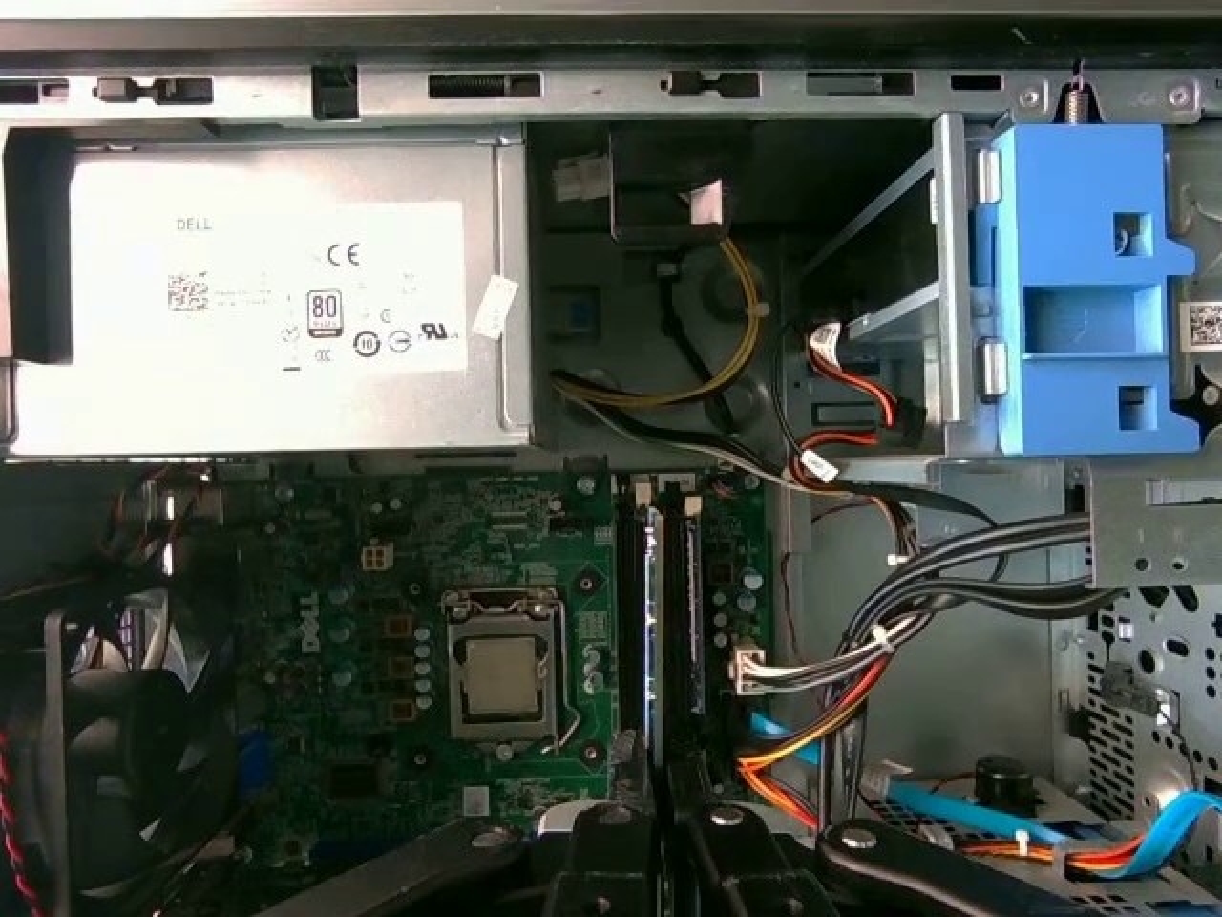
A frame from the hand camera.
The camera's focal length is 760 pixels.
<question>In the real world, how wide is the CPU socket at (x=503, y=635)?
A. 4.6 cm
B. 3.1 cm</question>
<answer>A</answer>
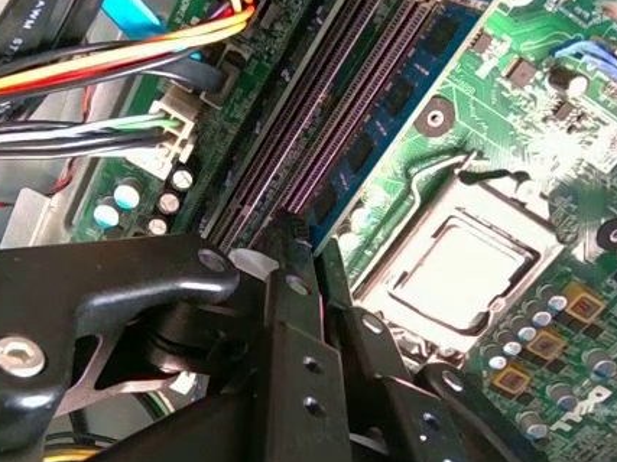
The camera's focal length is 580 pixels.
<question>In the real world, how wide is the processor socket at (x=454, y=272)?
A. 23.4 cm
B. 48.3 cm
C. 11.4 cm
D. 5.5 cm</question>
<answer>D</answer>
